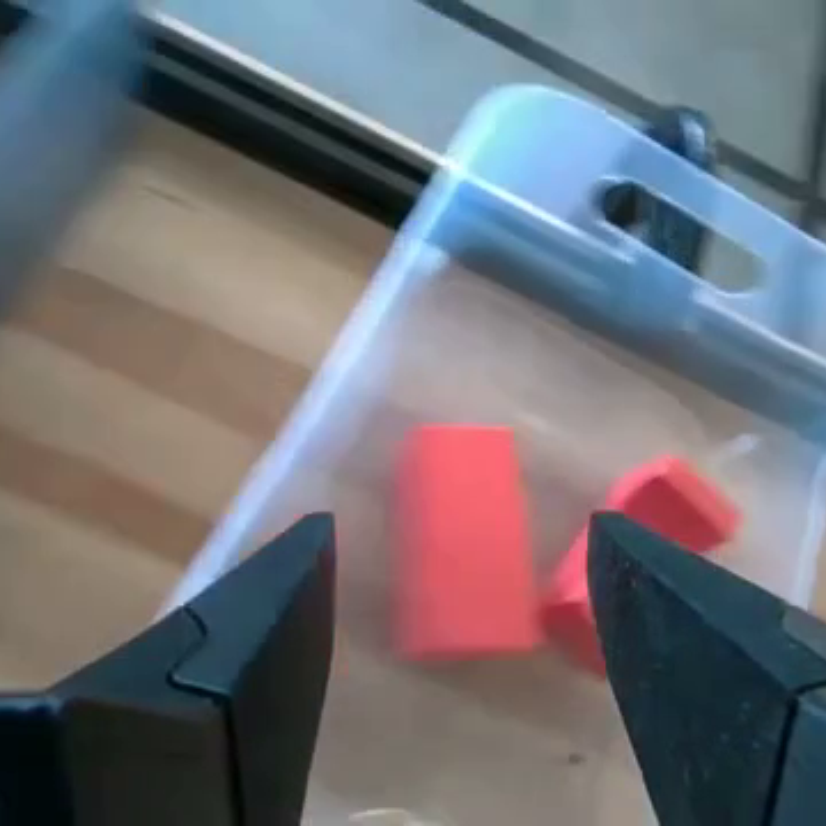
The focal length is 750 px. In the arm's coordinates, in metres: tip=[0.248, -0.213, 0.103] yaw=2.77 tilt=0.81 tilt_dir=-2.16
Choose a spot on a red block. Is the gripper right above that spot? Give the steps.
Red block: at (464, 593)
Going straight down, the gripper lands at: (344, 646)
Offset right in the picture ≈ 0.026 m
Offset up in the picture ≈ 0.010 m
Picture right, in the arm's axes = (cos(yaw), sin(yaw)) = (cos(2.77), sin(2.77)) = (-0.932, 0.363)
Picture up, in the arm's axes = (-sin(yaw), cos(yaw)) = (-0.363, -0.932)
Move = offset right × picture right + offset up × picture up = 0.026 × (-0.932, 0.363) + 0.010 × (-0.363, -0.932) = (-0.028, 0.000) m
Target = tip + move = (0.248, -0.213) + (-0.028, 0.000) = (0.220, -0.213) m
Distance to move = √((-0.028)² + 0.000²) = 0.028 m
Lined up (within 0.02 m)? 0.028 ≥ 0.02, so no
